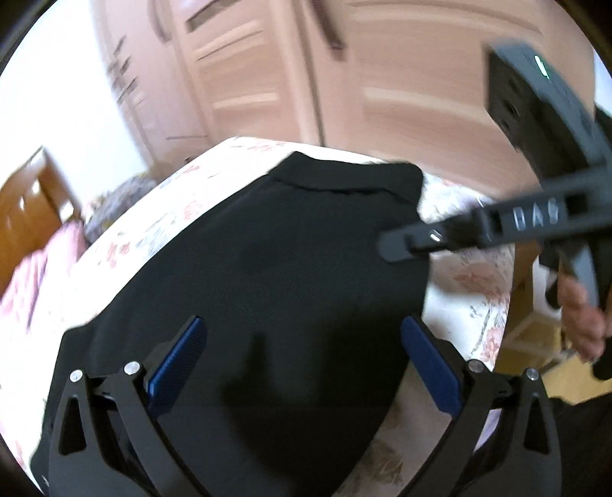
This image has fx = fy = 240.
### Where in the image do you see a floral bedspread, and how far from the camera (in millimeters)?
(x=168, y=214), 313 millimetres

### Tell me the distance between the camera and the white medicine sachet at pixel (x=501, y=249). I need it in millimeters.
This photo doesn't show any white medicine sachet.

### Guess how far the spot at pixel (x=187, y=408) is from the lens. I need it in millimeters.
Close to 118 millimetres.

